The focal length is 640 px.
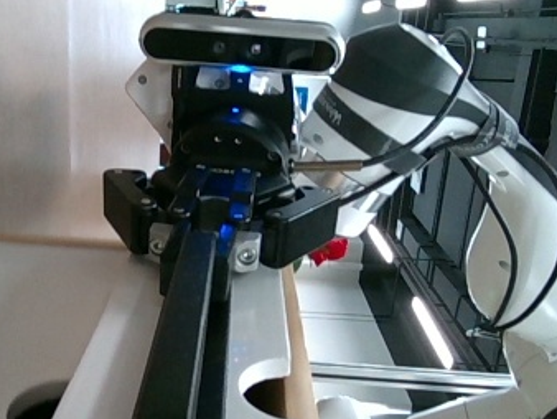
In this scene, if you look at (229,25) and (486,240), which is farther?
(486,240)

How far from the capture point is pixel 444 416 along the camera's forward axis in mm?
737

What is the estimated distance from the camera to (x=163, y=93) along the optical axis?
13.78 inches

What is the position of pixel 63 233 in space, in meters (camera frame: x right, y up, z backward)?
(-0.217, -0.024, -0.623)

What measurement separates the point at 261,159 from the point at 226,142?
1.9 cm

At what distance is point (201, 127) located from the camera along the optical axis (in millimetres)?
328

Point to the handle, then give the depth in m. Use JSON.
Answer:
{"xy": [201, 332], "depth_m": 0.191}

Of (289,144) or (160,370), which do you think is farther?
(289,144)

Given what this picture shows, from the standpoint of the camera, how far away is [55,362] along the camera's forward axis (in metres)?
0.255

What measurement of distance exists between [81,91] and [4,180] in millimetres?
247

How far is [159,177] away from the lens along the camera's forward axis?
0.332 m

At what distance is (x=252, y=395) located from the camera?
24.5 cm

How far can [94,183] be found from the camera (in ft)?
2.495

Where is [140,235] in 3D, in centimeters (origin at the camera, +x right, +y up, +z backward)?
(-6.7, -1.3, -30.7)

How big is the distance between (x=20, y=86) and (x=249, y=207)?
277mm

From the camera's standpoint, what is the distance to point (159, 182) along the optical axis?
33.0 centimetres

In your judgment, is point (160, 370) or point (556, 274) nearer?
point (160, 370)

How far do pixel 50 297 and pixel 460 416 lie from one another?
1.803ft
